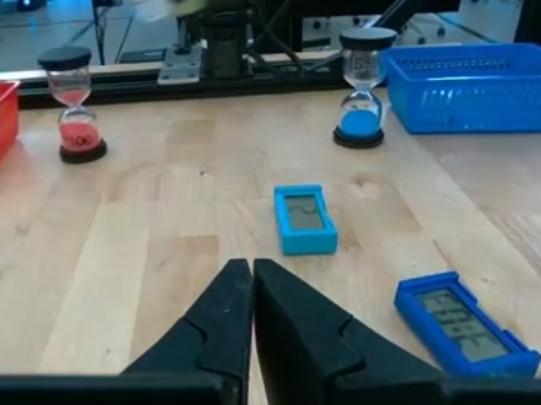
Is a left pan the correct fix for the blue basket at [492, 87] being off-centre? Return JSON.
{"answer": "no"}

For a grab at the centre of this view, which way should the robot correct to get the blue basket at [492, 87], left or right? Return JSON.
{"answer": "right"}

